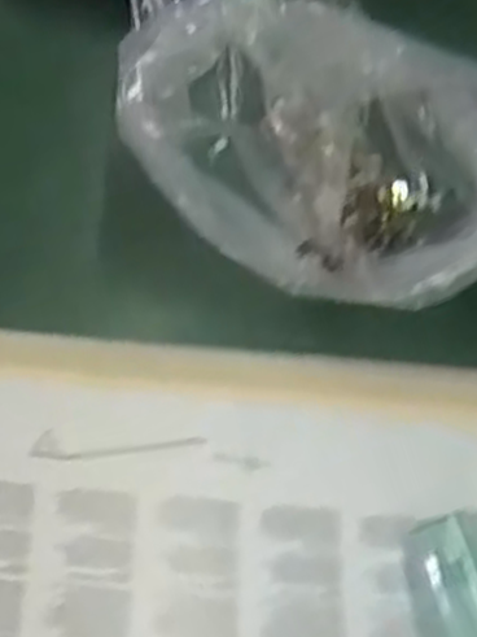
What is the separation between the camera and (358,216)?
16.59 inches

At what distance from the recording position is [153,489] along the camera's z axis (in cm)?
36.6

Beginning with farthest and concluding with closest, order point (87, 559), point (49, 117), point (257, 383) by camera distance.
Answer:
point (49, 117) > point (257, 383) > point (87, 559)

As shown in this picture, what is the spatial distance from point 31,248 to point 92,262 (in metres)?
0.03

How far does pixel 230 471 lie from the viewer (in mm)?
373

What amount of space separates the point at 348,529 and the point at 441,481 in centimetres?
4.1

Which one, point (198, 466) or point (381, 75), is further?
point (381, 75)

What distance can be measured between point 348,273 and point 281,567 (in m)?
0.11

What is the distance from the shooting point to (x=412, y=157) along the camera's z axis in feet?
1.43

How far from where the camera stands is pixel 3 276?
42.9 centimetres

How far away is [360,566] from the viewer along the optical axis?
36.7 cm

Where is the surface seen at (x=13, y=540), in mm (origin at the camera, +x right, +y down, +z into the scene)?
(-75, 74, 349)

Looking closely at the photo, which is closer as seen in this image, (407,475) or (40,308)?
(407,475)

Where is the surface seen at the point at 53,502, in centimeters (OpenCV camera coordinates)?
(-6.4, 6.3, 35.8)

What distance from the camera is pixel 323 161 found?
0.44 meters

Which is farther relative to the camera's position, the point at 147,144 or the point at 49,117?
the point at 49,117

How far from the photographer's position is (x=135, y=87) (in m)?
0.39

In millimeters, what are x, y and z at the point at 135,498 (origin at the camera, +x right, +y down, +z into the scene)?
(-36, 62, 363)

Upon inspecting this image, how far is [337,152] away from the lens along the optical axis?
44.0cm

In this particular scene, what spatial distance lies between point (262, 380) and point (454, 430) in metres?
0.07

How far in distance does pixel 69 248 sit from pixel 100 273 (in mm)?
17

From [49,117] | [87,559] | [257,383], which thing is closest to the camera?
[87,559]

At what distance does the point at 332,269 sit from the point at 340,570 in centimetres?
10.9
